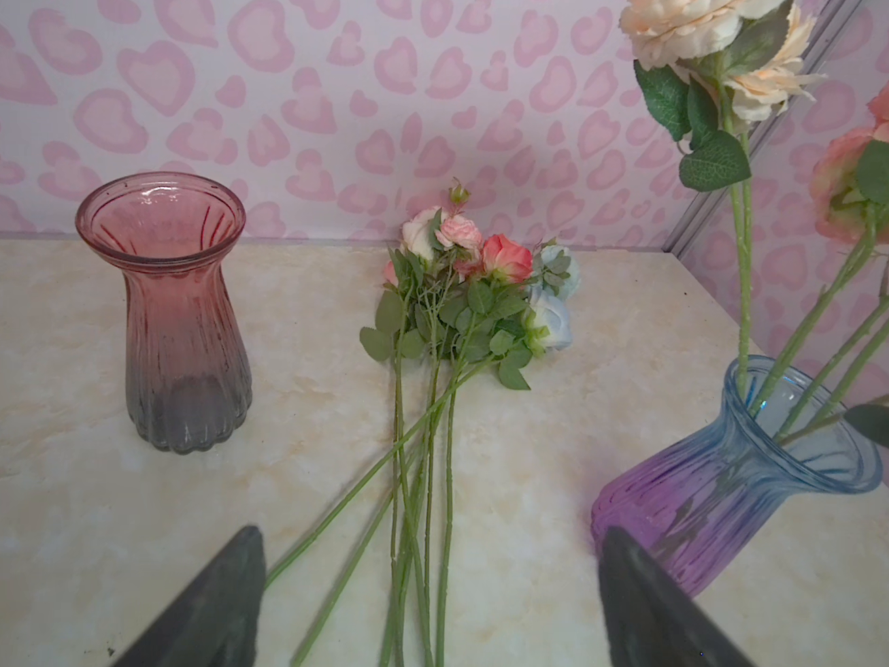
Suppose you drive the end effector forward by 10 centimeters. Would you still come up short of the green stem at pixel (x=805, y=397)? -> yes
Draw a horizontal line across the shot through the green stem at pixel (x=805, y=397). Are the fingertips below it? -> yes
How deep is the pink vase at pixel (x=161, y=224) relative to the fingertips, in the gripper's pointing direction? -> 25.7 centimeters
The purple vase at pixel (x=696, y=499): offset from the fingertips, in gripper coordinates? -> right by 21.2 centimeters, down by 20.6 centimeters and forward by 18.5 centimeters
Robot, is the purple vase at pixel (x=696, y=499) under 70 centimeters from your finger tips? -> yes
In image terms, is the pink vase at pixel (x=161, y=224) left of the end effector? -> yes
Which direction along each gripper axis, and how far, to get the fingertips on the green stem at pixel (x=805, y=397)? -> right by 28.5 centimeters, down by 13.1 centimeters and forward by 20.6 centimeters
